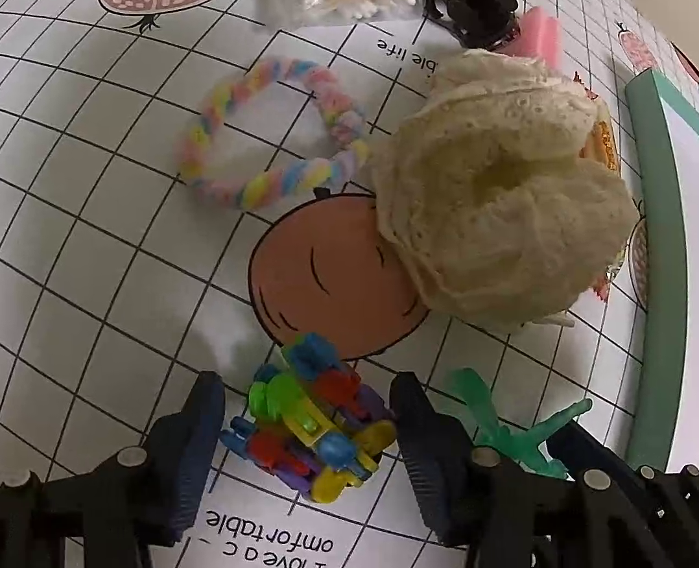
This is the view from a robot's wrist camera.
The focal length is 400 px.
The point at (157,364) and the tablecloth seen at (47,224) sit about seven centimetres from each other.
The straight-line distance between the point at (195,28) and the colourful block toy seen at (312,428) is seventeen centimetres.
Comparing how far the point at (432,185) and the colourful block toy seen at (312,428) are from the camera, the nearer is the colourful block toy seen at (312,428).
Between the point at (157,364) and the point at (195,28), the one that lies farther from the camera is the point at (195,28).
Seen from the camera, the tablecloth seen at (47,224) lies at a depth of twelve centimetres.
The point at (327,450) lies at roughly ten centimetres from the camera.
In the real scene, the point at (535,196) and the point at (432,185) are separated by four centimetres, point to point.
